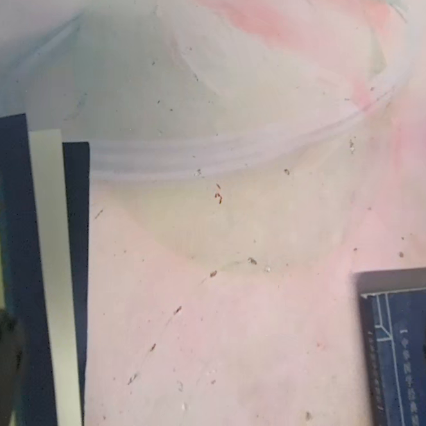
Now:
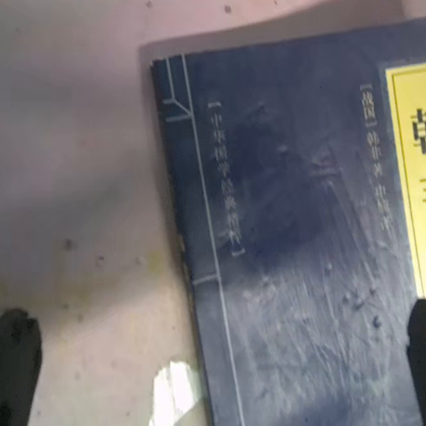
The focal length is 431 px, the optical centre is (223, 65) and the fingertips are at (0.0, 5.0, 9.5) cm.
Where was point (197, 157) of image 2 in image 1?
[394, 369]
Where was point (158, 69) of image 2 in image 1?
[369, 302]
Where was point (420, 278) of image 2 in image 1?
out of view
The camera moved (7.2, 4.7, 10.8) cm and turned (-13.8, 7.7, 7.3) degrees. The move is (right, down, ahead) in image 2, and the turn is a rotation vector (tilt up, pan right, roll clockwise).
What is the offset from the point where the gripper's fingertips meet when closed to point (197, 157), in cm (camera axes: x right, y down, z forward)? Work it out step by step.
In image 1: (394, 369)
Lens distortion: small
Corrected for the turn = (394, 369) rotated by (13.8, -7.7, -7.3) degrees = (340, 209)
Parallax in x = 340 - 197 = 143 px
Pixels from centre = 340 - 223 = 117 px
Depth = (focal length * move right - pixels from centre * move ahead) / parallax = (431 * 7.2 - 117 * 10.8) / 143 = (3103.2 - 1263.6) / 143 = 1839.6 / 143 = 12.9 cm
Right of the camera ≈ -0.8 cm
Down from the camera ≈ 2.6 cm
Offset = (right, down, depth) - fingertips = (-0.8, 2.6, 12.9) - (0.0, 5.0, 9.5) = (-0.8, -2.4, 3.4) cm
If I closed now, would that point be between the fingertips? no
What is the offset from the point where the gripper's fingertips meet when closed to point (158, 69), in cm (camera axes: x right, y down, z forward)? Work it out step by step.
In image 1: (369, 302)
Lens distortion: small
Corrected for the turn = (369, 302) rotated by (13.8, -7.7, -7.3) degrees = (316, 161)
Parallax in x = 316 - 158 = 158 px
Pixels from centre = 316 - 223 = 93 px
Depth = (focal length * move right - pixels from centre * move ahead) / parallax = (431 * 7.2 - 93 * 10.8) / 158 = (3103.2 - 1004.4) / 158 = 2098.8 / 158 = 13.3 cm
Right of the camera = (x - centre x) * depth / focal length = (158 - 223) * 13.3 / 431 = -2.0 cm
Down from the camera = (y - centre y) * depth / focal length = (69 - 65) * 13.3 / 431 = 0.1 cm
Offset = (right, down, depth) - fingertips = (-2.0, 0.1, 13.3) - (0.0, 5.0, 9.5) = (-2.0, -4.9, 3.8) cm
If I closed now, would that point be between the fingertips? no
